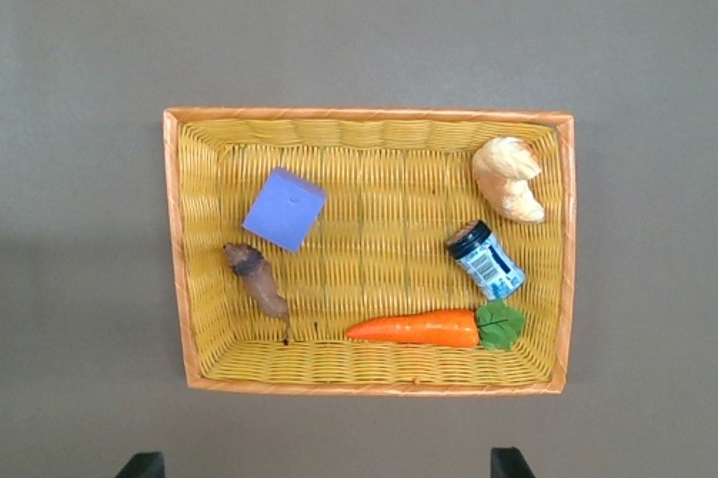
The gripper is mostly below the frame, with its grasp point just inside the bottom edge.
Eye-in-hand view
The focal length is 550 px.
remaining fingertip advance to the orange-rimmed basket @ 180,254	15.0 in
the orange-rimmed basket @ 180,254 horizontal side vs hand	left
